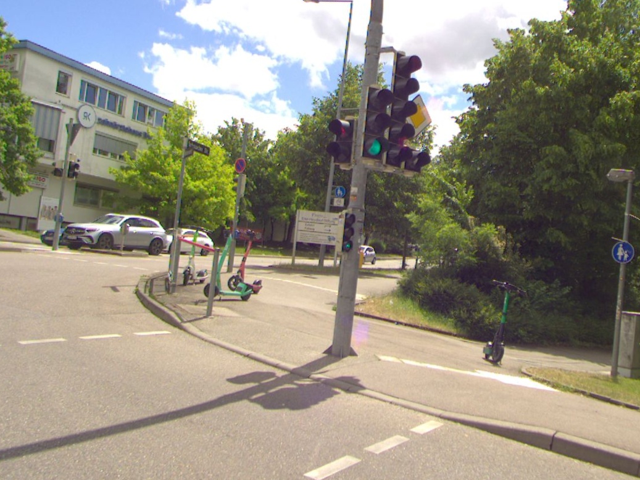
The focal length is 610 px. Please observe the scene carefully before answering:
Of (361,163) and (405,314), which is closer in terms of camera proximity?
(361,163)

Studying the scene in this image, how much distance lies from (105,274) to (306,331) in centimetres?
713

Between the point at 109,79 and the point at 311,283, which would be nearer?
the point at 311,283

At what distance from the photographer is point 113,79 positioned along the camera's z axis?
42.7m

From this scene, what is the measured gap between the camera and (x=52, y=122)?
38.1m

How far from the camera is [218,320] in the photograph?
8.90 meters

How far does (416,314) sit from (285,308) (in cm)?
527

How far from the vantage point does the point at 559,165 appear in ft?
69.8

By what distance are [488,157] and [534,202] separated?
2.27m

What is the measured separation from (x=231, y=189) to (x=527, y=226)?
83.1ft

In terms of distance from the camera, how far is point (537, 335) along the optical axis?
17910 millimetres

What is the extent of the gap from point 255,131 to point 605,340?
4343 cm

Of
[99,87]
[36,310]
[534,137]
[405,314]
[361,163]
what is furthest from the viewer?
[99,87]

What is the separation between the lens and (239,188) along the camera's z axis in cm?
4329

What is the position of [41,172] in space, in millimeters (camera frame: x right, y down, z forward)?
(-17455, -4135, 40121)

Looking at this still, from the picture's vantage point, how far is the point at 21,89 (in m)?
37.2

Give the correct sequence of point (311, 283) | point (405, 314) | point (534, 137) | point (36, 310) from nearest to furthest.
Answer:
1. point (36, 310)
2. point (405, 314)
3. point (311, 283)
4. point (534, 137)

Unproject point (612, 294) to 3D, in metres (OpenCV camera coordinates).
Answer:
(12.56, 2.25, 25.17)

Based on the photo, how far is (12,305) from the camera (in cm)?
894

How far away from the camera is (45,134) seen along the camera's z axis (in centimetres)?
3788

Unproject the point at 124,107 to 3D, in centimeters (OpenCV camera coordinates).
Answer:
(-1367, -897, 4419)

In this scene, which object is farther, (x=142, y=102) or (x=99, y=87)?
(x=142, y=102)

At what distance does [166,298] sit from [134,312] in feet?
3.05
